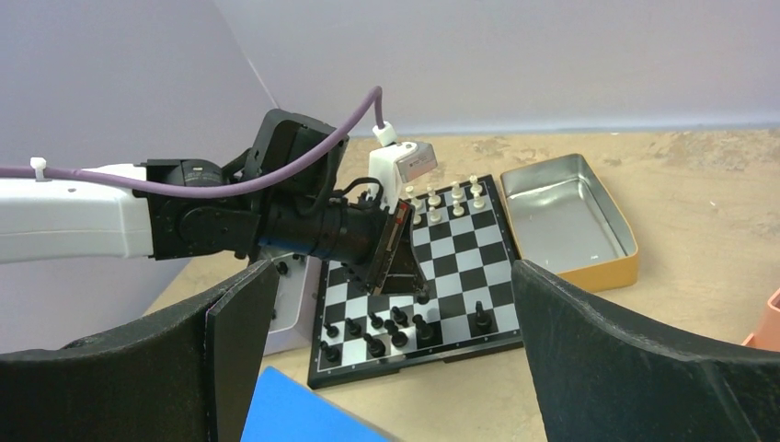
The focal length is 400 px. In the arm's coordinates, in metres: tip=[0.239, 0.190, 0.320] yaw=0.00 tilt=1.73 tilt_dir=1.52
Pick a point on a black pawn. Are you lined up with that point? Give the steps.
Black pawn: at (377, 349)
Spot straight below the gripper: below the picture
Offset right in the picture ≈ -0.131 m
Offset up in the picture ≈ 0.154 m
Picture right, in the arm's axes = (cos(yaw), sin(yaw)) = (cos(0.00), sin(0.00)) = (1.000, 0.000)
Picture up, in the arm's axes = (-sin(yaw), cos(yaw)) = (0.000, 1.000)
Move = offset right × picture right + offset up × picture up = -0.131 × (1.000, 0.000) + 0.154 × (0.000, 1.000) = (-0.131, 0.154) m
Target = tip + move = (0.239, 0.190) + (-0.131, 0.154) = (0.108, 0.344) m
Length of the move = √((-0.131)² + 0.154²) = 0.202 m
Lined up (within 0.02 m)? 0.202 ≥ 0.02, so no
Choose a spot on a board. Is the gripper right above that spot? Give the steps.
Board: at (466, 252)
Spot straight below the gripper: below the picture
Offset right in the picture ≈ -0.009 m
Offset up in the picture ≈ 0.270 m
Picture right, in the arm's axes = (cos(yaw), sin(yaw)) = (cos(0.00), sin(0.00)) = (1.000, 0.000)
Picture up, in the arm's axes = (-sin(yaw), cos(yaw)) = (0.000, 1.000)
Move = offset right × picture right + offset up × picture up = -0.009 × (1.000, 0.000) + 0.270 × (0.000, 1.000) = (-0.009, 0.270) m
Target = tip + move = (0.239, 0.190) + (-0.009, 0.270) = (0.230, 0.460) m
Length of the move = √((-0.009)² + 0.270²) = 0.270 m
Lined up (within 0.02 m)? 0.270 ≥ 0.02, so no
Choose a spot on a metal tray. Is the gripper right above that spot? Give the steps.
Metal tray: at (572, 234)
Spot straight below the gripper: below the picture
Offset right in the picture ≈ 0.125 m
Offset up in the picture ≈ 0.272 m
Picture right, in the arm's axes = (cos(yaw), sin(yaw)) = (cos(0.00), sin(0.00)) = (1.000, 0.000)
Picture up, in the arm's axes = (-sin(yaw), cos(yaw)) = (0.000, 1.000)
Move = offset right × picture right + offset up × picture up = 0.125 × (1.000, 0.000) + 0.272 × (0.000, 1.000) = (0.125, 0.272) m
Target = tip + move = (0.239, 0.190) + (0.125, 0.272) = (0.364, 0.462) m
Length of the move = √(0.125² + 0.272²) = 0.299 m
Lined up (within 0.02 m)? 0.299 ≥ 0.02, so no
